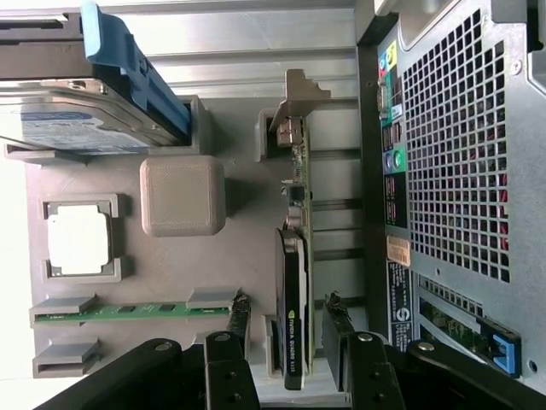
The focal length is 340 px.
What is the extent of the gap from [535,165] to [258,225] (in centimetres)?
18.3

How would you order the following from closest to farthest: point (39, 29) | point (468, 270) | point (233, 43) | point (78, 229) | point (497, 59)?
point (39, 29) < point (497, 59) < point (468, 270) < point (78, 229) < point (233, 43)

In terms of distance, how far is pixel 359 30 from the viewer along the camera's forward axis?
24.4cm

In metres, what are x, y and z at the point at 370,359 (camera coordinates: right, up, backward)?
(0.027, -0.041, -0.090)

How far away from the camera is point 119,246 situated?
0.25m

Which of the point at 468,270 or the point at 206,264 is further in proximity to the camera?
the point at 206,264

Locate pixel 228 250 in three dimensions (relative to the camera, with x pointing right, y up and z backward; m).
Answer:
(-0.034, -0.032, -0.262)

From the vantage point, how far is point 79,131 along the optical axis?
17.1 cm

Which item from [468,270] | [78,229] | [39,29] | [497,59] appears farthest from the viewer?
[78,229]

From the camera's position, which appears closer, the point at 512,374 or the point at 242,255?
the point at 512,374

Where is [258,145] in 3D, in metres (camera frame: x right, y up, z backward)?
(-0.010, 0.044, -0.233)

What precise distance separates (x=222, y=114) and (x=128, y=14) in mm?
108

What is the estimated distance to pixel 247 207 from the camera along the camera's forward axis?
0.857 feet

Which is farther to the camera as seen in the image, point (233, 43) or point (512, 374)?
point (233, 43)

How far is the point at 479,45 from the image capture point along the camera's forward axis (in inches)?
5.51

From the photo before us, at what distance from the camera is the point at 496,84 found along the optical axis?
129 mm

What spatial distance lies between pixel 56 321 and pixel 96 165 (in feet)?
0.38

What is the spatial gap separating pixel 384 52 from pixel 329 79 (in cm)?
4.6

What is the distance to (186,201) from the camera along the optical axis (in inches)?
4.71

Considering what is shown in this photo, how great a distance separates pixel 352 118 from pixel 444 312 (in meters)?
0.15

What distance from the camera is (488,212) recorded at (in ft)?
0.45

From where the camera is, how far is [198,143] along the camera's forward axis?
0.22 metres

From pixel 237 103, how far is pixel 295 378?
0.638 ft
